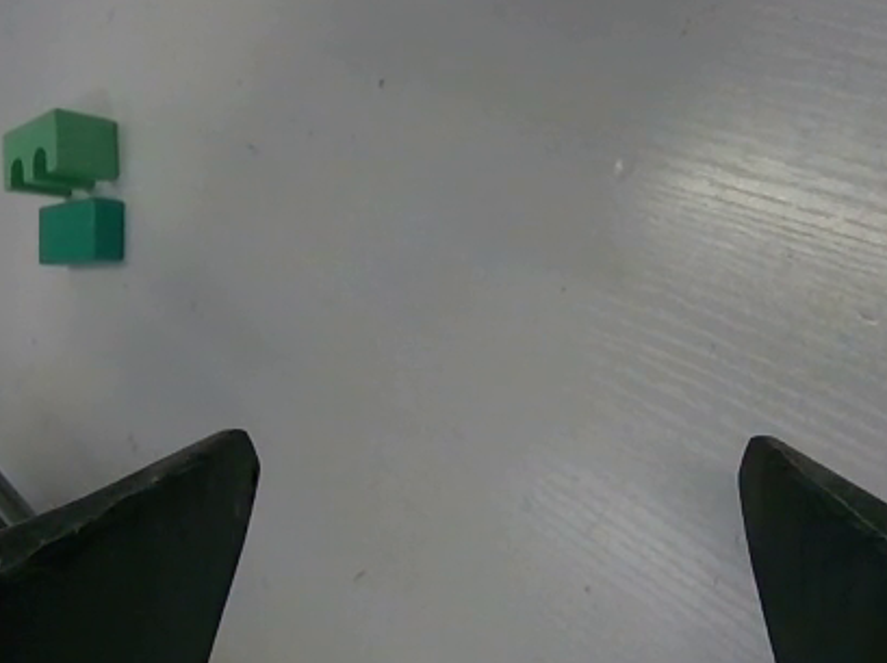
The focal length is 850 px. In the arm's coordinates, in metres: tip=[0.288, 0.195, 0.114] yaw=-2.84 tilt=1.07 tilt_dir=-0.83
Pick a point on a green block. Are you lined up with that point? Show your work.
Green block: at (57, 154)
Spot straight below the gripper: (731, 430)
Gap right in the image: about -0.317 m
Gap up in the image: about 0.116 m
Image right, in the arm's axes = (cos(yaw), sin(yaw)) = (cos(-2.84), sin(-2.84)) = (-0.955, -0.297)
Image up, in the arm's axes = (-sin(yaw), cos(yaw)) = (0.297, -0.955)
Move = gap right * image right + gap up * image up = -0.317 * (-0.955, -0.297) + 0.116 * (0.297, -0.955) = (0.337, -0.017) m
Target = tip + move = (0.288, 0.195) + (0.337, -0.017) = (0.625, 0.178) m
Length of the move = sqrt(0.337^2 + (-0.017)^2) = 0.337 m
Lined up (within 0.02 m)? 0.337 >= 0.02, so no
